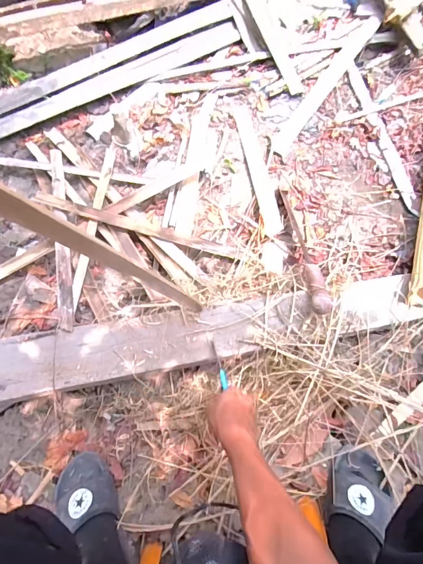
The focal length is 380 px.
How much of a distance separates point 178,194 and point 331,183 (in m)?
0.389

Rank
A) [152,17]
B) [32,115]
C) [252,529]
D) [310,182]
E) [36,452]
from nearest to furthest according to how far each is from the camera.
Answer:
1. [252,529]
2. [36,452]
3. [310,182]
4. [32,115]
5. [152,17]

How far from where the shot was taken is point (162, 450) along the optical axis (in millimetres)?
721

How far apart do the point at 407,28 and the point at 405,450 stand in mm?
1127

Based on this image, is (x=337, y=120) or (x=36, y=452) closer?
(x=36, y=452)

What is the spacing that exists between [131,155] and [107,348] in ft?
1.961

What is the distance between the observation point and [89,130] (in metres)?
1.096

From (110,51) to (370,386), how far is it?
3.886ft

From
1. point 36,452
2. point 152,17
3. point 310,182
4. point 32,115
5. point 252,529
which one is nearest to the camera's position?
point 252,529

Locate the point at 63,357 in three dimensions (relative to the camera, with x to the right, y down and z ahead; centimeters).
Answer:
(-26.4, 13.5, 67.3)

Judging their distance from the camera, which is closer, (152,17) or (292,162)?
(292,162)

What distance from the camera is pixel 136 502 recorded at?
0.680m

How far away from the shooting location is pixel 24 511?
0.465 metres

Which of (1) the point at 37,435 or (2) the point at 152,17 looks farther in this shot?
(2) the point at 152,17

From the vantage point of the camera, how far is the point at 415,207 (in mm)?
893

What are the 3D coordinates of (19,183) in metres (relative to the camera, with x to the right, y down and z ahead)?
(-0.532, -0.273, 1.044)

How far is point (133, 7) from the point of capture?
114.6 centimetres

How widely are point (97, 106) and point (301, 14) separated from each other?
2.414 ft

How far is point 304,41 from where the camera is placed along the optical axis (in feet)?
3.834

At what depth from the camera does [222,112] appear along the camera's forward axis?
42.21 inches

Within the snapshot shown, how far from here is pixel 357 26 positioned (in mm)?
1172

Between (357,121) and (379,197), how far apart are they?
0.262m

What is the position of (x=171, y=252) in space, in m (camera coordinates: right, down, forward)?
(-0.089, -0.065, 0.844)
